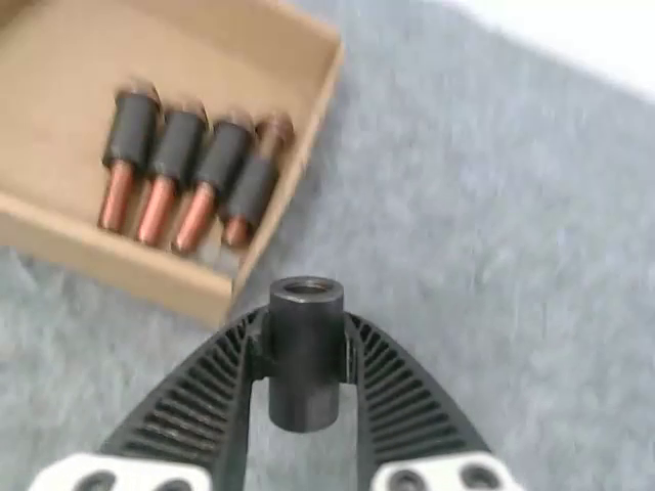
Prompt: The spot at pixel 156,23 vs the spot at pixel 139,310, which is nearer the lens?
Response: the spot at pixel 139,310

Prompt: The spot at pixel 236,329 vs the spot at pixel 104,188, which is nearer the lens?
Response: the spot at pixel 236,329

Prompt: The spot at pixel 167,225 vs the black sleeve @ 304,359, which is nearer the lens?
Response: the black sleeve @ 304,359

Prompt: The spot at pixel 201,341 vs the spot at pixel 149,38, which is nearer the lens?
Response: the spot at pixel 201,341

